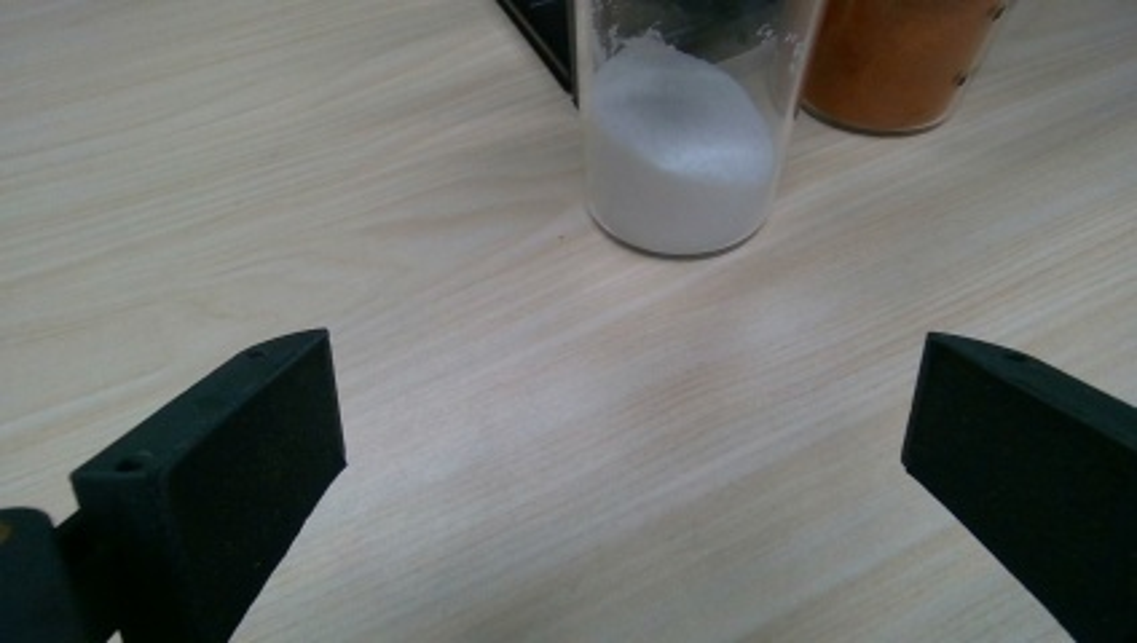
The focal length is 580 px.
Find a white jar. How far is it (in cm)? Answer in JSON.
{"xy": [685, 148], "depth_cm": 19.4}
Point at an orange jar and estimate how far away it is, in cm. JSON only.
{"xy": [896, 62], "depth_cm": 23.9}
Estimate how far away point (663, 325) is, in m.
0.204
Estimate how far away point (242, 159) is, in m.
0.275
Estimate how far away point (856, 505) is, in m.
0.162
